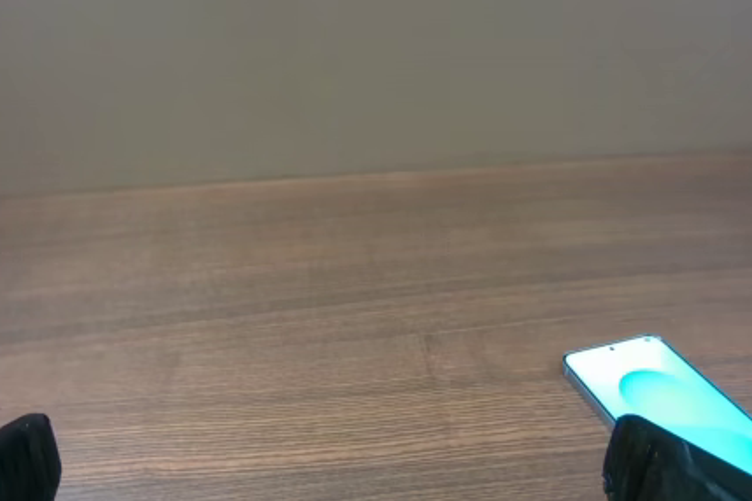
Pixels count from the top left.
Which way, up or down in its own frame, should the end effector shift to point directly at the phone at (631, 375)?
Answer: down
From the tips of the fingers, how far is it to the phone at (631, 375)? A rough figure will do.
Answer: 12 inches
